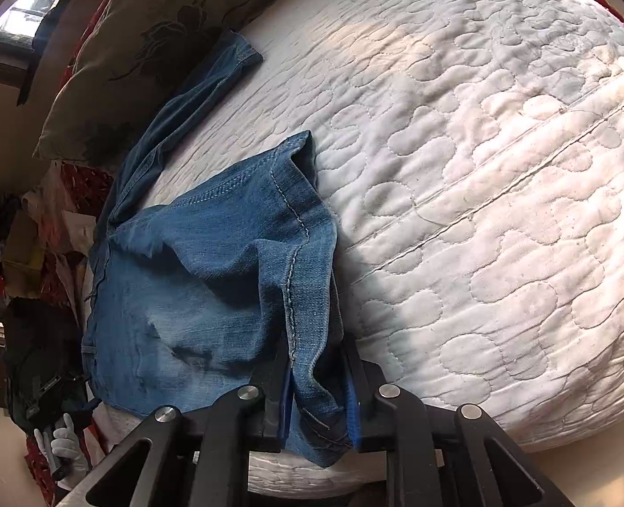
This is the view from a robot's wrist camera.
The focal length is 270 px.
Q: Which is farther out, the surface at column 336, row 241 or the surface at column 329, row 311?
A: The surface at column 336, row 241 sits farther back.
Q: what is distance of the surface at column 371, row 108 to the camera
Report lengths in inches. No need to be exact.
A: 5 inches from the camera.
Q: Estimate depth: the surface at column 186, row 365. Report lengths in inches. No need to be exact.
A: Somewhere near 7 inches.
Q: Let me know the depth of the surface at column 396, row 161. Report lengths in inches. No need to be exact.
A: Close to 5 inches.
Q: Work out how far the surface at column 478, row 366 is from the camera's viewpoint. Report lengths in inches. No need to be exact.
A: It's 3 inches away.
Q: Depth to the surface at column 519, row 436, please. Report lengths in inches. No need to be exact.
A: Around 3 inches.
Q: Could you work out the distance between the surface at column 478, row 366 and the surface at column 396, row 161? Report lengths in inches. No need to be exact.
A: Just about 4 inches.
